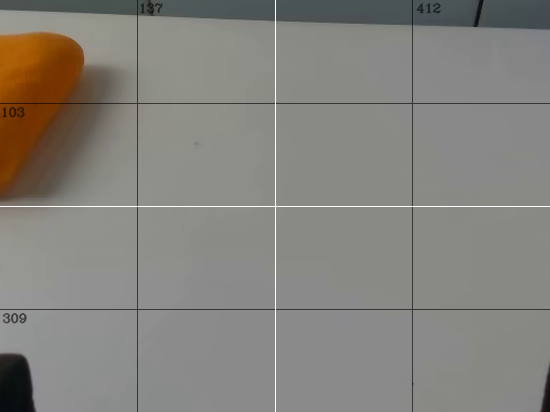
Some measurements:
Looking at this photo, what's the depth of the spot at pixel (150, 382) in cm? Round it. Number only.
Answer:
39
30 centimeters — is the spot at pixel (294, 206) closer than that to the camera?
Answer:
no
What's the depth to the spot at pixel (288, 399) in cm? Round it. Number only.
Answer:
38
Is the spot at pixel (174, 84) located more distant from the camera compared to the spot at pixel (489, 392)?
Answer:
yes
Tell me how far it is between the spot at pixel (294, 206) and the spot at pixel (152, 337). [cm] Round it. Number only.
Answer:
14
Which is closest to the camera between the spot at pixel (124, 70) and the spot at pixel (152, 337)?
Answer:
spot at pixel (152, 337)
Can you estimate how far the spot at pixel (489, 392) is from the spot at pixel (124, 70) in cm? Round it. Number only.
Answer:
41
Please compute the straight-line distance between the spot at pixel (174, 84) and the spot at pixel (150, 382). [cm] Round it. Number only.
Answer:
29
